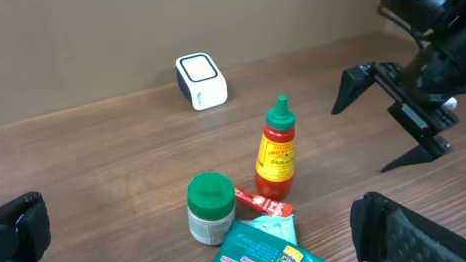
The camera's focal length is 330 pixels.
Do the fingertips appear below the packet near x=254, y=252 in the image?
no

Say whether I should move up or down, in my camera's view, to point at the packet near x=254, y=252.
down

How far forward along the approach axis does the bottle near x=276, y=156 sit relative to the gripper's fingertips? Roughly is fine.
~313 mm

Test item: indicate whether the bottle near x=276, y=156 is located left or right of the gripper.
right

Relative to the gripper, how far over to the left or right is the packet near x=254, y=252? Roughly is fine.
right by 61 mm

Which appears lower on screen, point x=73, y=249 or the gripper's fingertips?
point x=73, y=249

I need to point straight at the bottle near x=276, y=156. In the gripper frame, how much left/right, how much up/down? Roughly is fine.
right by 104 mm, then down by 217 mm

